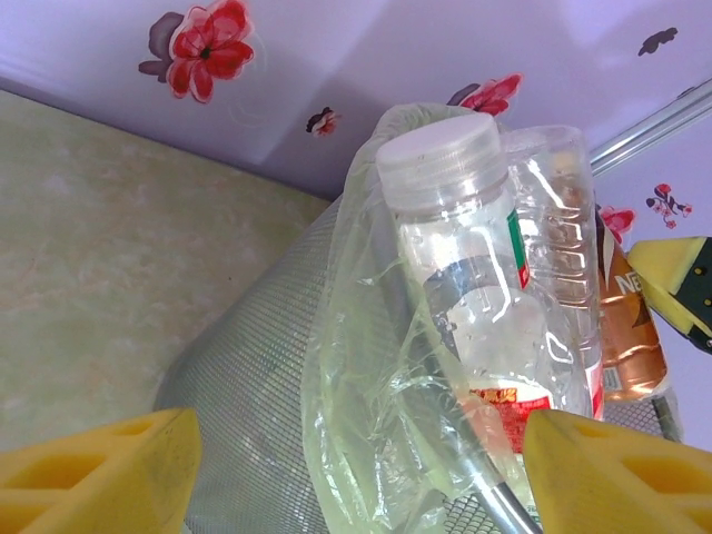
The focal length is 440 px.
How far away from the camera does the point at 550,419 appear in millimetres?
83

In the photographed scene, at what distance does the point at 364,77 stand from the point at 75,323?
36.5 cm

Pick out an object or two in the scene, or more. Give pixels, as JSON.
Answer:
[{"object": "white-capped clear bottle", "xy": [466, 277]}, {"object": "bin wall", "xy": [239, 367]}]

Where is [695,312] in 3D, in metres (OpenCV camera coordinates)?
(0.184, 0.025, 0.234)

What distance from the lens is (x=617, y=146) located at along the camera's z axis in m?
0.70

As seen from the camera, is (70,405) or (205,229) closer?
(70,405)

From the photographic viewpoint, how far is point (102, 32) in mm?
368

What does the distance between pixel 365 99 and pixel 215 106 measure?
6.60 inches

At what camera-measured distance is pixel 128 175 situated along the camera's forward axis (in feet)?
1.38

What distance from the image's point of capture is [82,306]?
1.114 feet

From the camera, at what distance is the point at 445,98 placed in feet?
1.75

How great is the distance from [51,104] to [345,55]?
0.29m

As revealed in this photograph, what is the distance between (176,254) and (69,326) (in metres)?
0.12

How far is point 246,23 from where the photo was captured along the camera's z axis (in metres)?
0.39

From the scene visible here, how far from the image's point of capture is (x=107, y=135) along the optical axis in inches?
16.70

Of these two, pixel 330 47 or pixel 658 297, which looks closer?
pixel 658 297

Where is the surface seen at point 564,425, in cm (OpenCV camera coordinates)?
(3.8, 2.9, 8.0)

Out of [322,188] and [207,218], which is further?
[322,188]
